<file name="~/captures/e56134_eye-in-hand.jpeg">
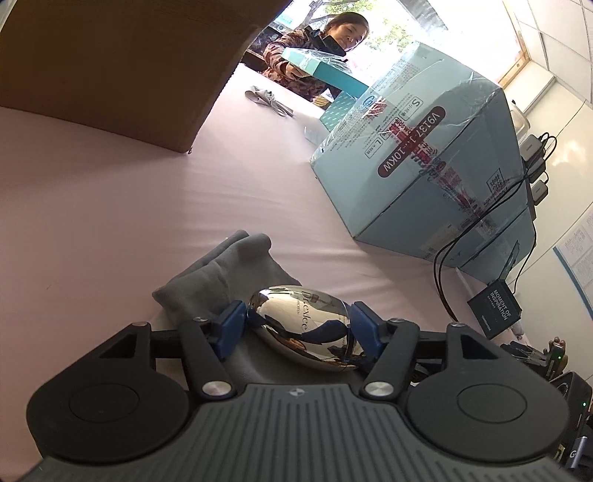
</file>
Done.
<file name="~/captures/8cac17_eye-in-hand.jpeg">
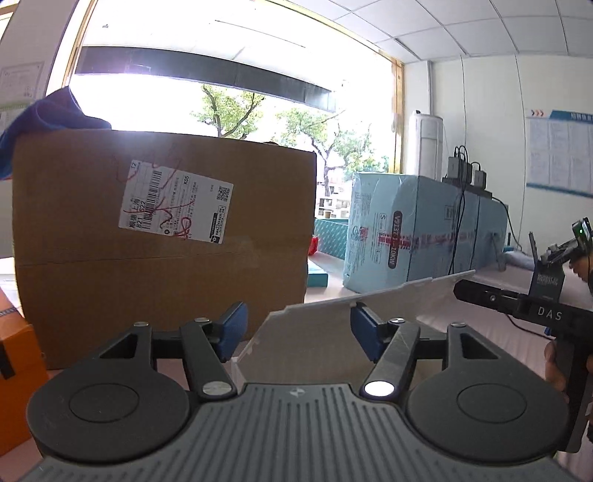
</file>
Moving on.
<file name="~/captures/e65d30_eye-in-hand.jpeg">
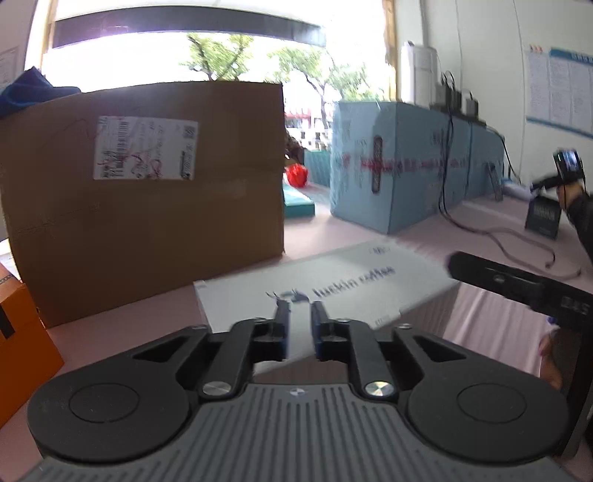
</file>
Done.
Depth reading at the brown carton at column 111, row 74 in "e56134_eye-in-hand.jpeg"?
About 16.0 centimeters from the camera.
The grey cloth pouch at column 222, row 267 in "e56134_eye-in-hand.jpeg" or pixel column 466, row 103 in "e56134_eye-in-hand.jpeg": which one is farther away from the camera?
Pixel column 466, row 103 in "e56134_eye-in-hand.jpeg", it's more distant.
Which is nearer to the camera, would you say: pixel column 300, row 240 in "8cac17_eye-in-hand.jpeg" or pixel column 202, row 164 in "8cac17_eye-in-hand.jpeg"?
Pixel column 202, row 164 in "8cac17_eye-in-hand.jpeg" is the nearer one.
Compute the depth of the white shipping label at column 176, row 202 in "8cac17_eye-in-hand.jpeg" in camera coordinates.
Somewhere near 29.6 centimeters.
